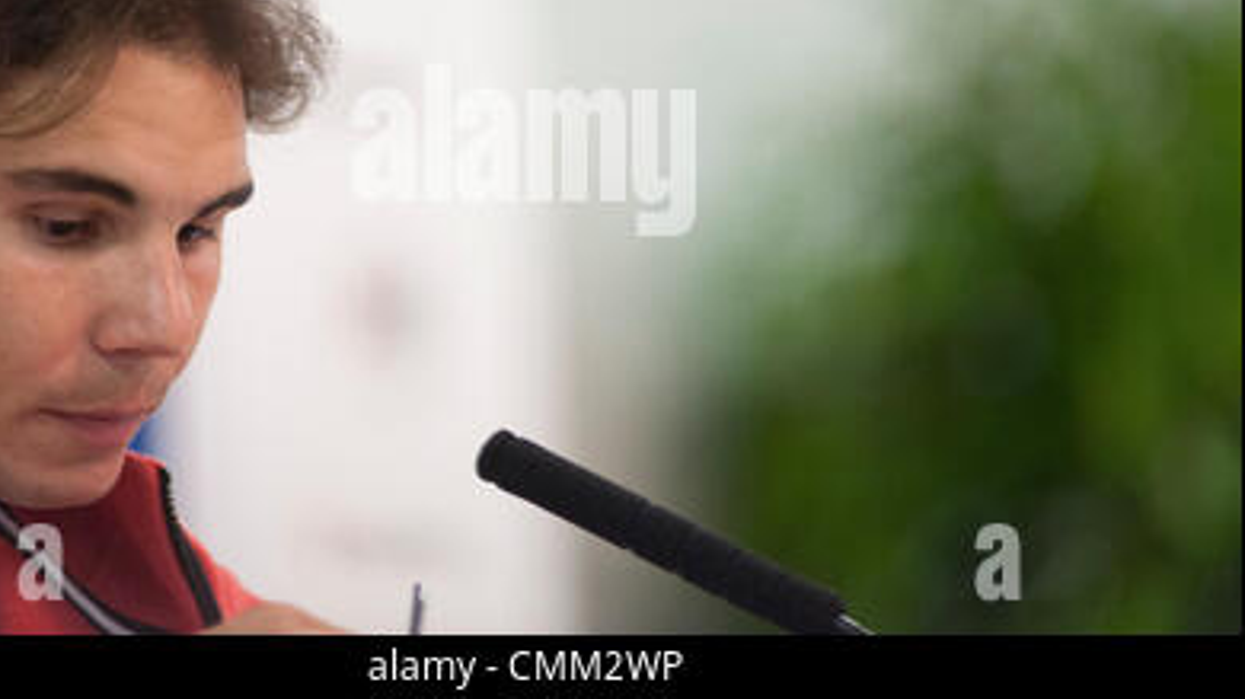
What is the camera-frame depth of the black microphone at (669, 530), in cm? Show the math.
Opposite edges: (480, 445), (860, 635)
Real size across the view ~ 12.7 cm
Size in the image = sqrt((860 - 480)**2 + (635 - 445)**2) = 425 px
Focal length ~ 8500 px
Distance = focal length * real size / size in the image = 8500 * 12.7 / 425 = 254.0 cm
